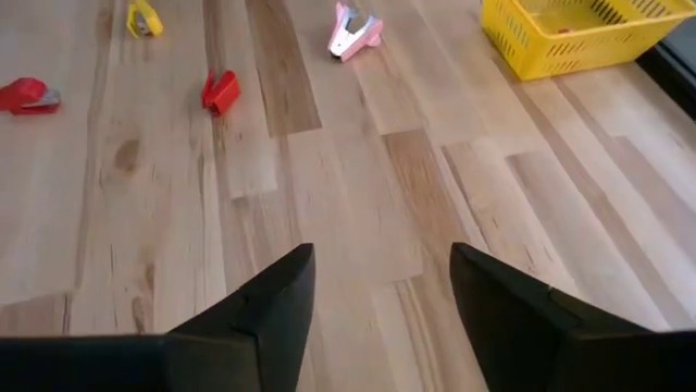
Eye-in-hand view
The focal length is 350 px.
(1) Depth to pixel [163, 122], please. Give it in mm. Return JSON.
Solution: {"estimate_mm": 292}
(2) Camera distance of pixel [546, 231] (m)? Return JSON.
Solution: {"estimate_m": 0.253}
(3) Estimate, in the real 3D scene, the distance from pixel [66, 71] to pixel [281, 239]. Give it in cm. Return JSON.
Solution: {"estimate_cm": 26.8}
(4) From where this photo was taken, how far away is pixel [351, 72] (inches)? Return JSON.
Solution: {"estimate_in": 12.9}
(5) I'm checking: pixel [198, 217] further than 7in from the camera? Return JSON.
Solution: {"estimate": true}
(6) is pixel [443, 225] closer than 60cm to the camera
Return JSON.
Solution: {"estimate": true}
